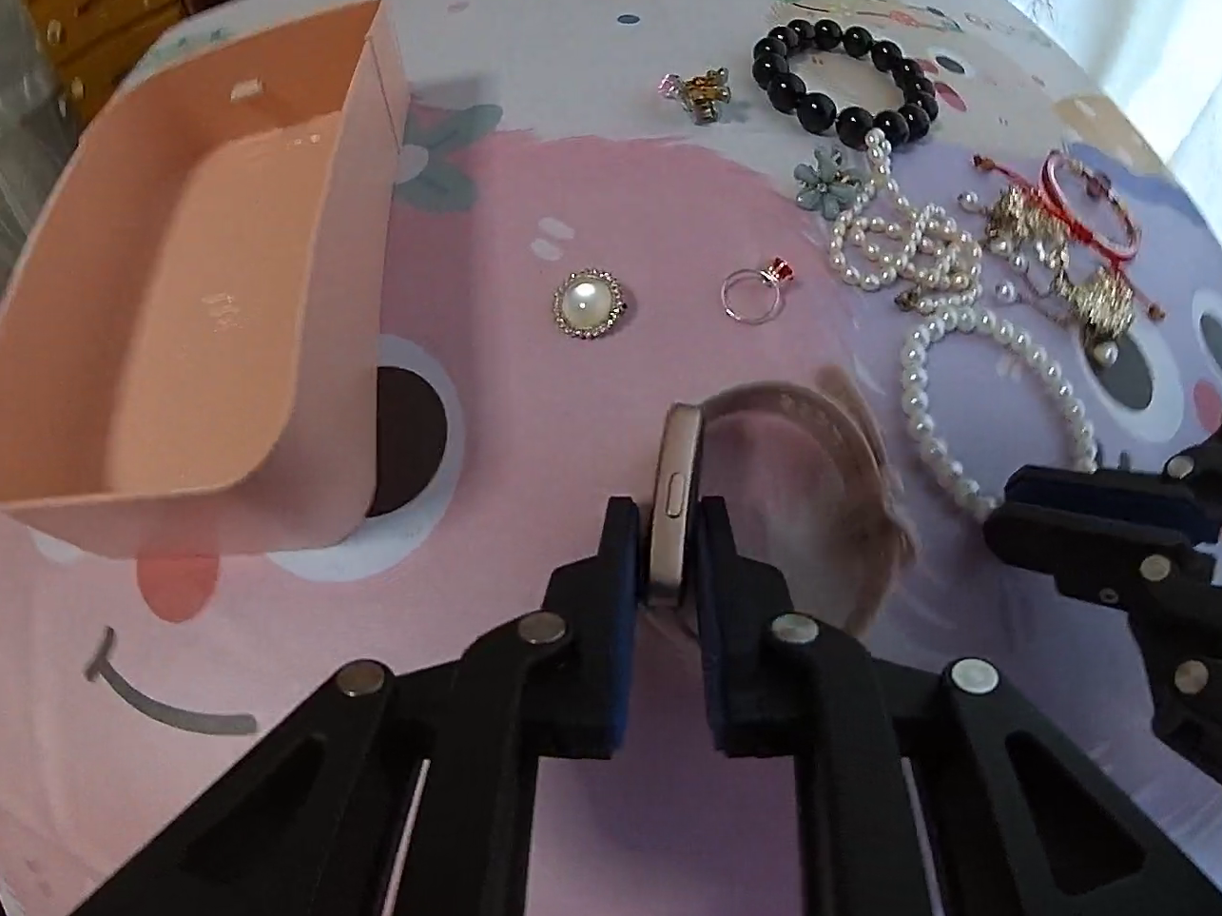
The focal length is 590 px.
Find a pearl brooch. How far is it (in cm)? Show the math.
Position in the image: (590, 304)
Edges: (553, 313), (622, 296)
Size in pixels = sqrt((622 - 553)^2 + (313 - 296)^2) = 71 px
Physical size: about 2.0 cm
Distance from the camera = focal length * physical size / size in pixels = 590 * 2.0 / 71 = 16.6 cm
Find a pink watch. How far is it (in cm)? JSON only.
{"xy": [783, 477], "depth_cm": 13.9}
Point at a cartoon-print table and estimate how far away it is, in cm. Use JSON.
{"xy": [611, 859], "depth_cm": 9.2}
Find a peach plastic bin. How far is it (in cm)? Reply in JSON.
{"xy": [184, 316], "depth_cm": 14.6}
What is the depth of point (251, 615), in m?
0.11
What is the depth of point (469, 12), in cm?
24.5
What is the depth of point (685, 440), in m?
0.12
